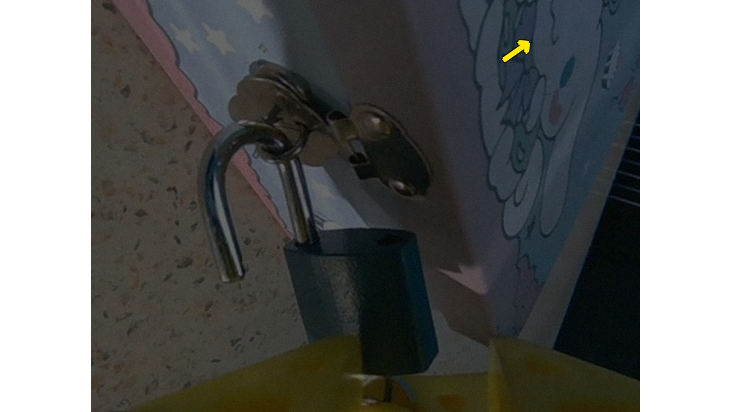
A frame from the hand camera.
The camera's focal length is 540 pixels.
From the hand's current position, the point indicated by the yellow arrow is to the right.
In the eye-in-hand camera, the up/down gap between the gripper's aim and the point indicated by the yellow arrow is 5.1 centimetres up.
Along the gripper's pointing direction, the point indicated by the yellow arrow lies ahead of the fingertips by 2.1 centimetres.
